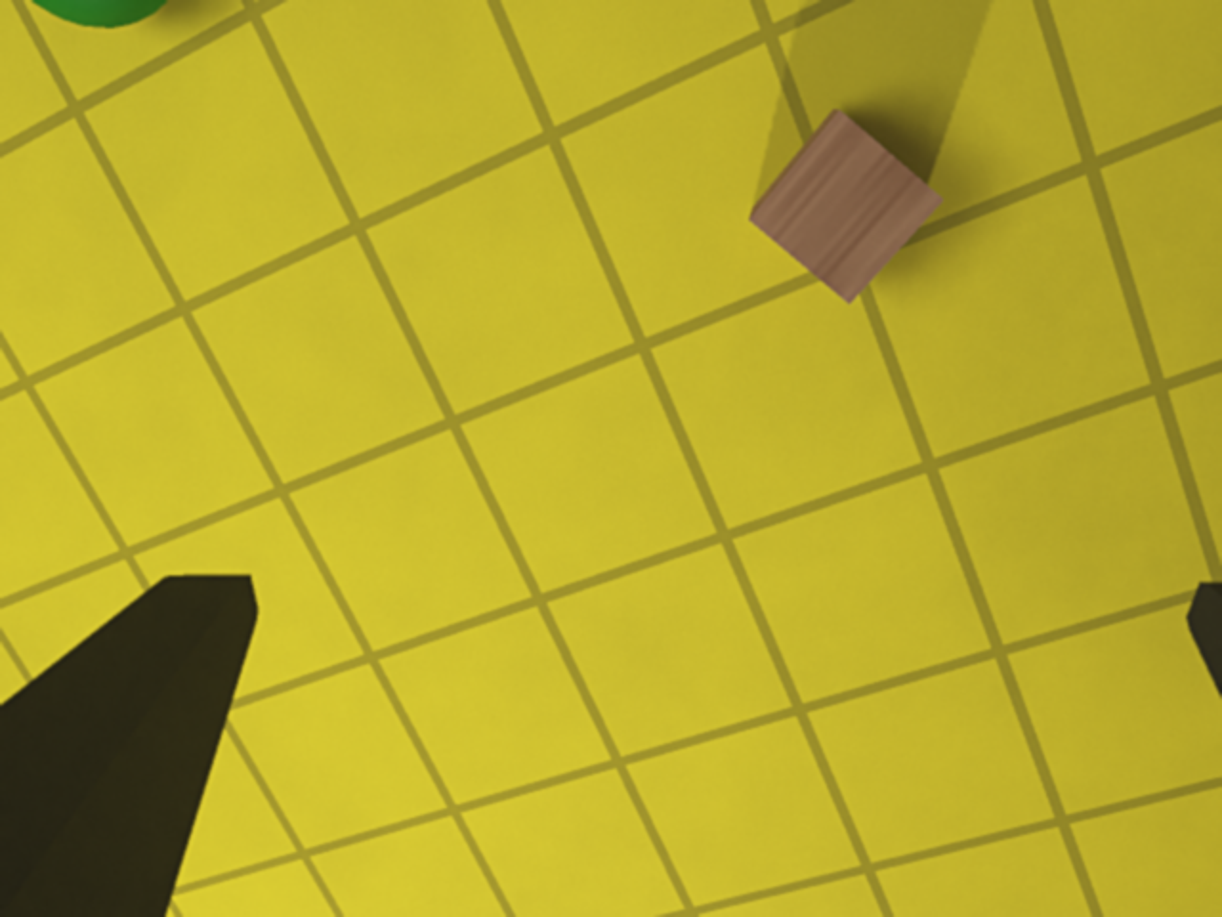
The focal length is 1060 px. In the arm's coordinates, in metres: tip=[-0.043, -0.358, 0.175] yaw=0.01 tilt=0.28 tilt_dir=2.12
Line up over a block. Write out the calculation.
Block: pixel (842, 207)
Where the gripper would land: (760, 281)
Gap right in the picture: about 0.017 m
Gap up in the picture: about 0.022 m
Picture right, in the arm's axes = (cos(yaw), sin(yaw)) = (cos(0.01), sin(0.01)) = (1.000, 0.010)
Picture up, in the arm's axes = (-sin(yaw), cos(yaw)) = (-0.010, 1.000)
Move = gap right * picture right + gap up * picture up = 0.017 * (1.000, 0.010) + 0.022 * (-0.010, 1.000) = (0.017, 0.022) m
Target = tip + move = (-0.043, -0.358) + (0.017, 0.022) = (-0.026, -0.336) m
Length of the move = sqrt(0.017^2 + 0.022^2) = 0.028 m
Lined up to begin with (within 0.02 m)? 0.028 >= 0.02, so no
